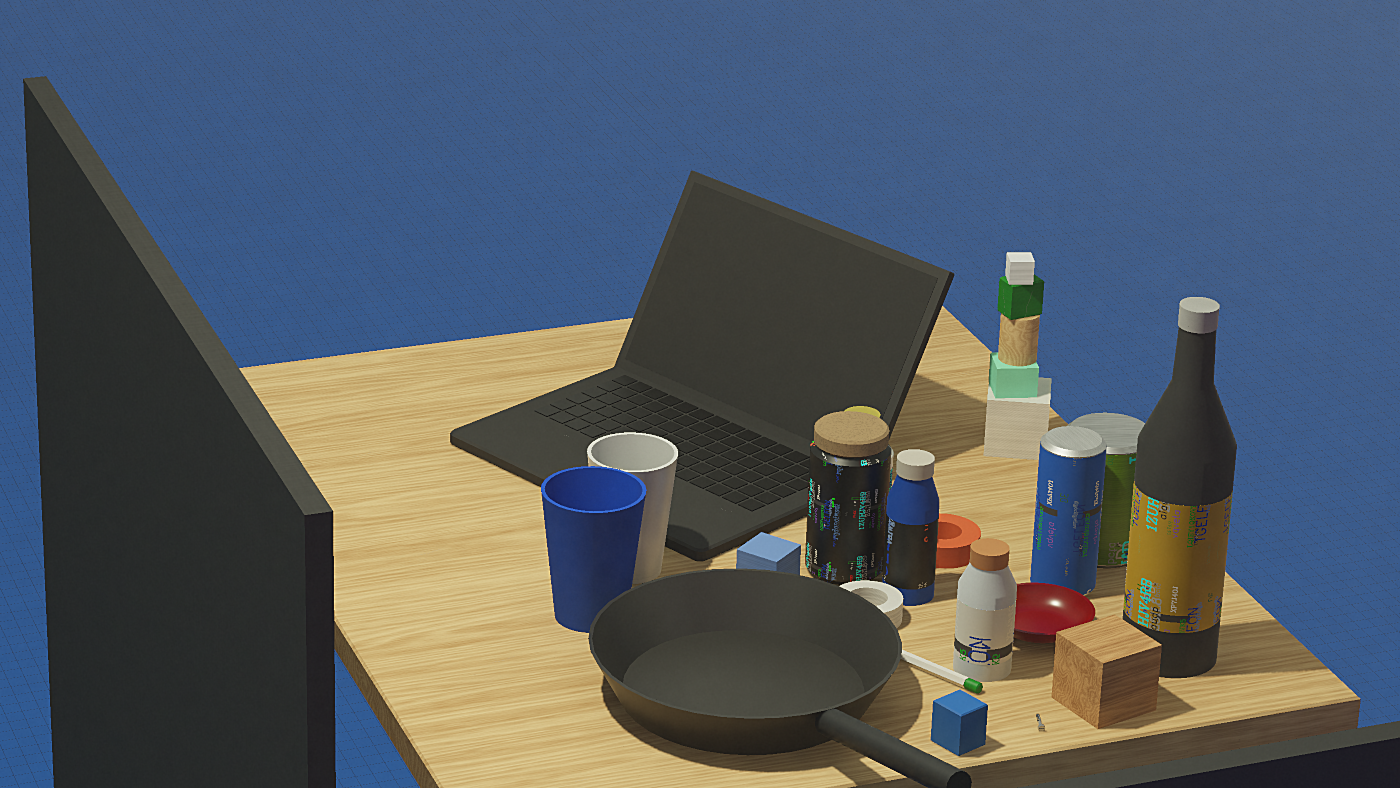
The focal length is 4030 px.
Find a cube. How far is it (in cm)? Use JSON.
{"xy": [1017, 424], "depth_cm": 347.6}
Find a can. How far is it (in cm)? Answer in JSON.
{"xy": [1068, 508], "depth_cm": 321.4}
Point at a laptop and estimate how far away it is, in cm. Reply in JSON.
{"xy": [737, 363], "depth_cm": 352.7}
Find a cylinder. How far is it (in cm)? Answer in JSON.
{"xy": [1018, 340], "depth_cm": 345.6}
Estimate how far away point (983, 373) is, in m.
3.648
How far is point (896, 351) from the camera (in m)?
3.426
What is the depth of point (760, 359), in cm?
351.2
